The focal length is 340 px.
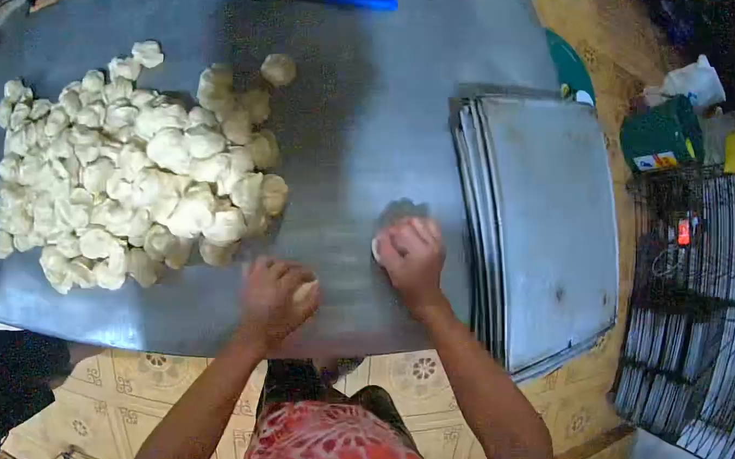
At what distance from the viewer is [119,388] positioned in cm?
110.9

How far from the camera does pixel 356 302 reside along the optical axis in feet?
2.12

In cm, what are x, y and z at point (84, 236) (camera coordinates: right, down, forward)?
(-42.7, 1.6, 37.4)

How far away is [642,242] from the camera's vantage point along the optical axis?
1.52 metres

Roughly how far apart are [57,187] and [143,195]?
17.3cm

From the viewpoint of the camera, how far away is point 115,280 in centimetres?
41.2

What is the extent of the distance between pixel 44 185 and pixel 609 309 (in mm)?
1079

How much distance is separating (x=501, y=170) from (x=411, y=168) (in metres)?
0.17

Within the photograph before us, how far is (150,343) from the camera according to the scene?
1.457ft

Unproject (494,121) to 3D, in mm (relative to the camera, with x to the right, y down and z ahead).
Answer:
(202, -166, 480)

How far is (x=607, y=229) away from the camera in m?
0.54

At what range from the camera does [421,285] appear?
47.8 cm

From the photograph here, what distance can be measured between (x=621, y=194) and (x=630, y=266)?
1.426ft

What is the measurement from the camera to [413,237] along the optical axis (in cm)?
47.4

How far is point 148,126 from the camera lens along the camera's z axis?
0.38 metres

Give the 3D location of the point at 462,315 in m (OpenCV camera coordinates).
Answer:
(0.178, 0.159, 0.590)
